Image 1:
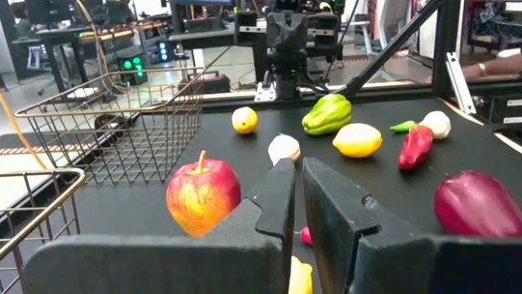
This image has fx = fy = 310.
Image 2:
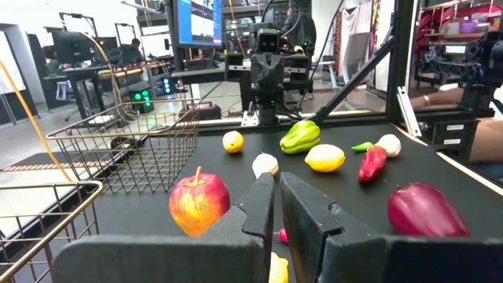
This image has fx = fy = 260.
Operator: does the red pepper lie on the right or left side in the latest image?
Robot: right
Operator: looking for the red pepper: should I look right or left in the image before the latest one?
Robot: right
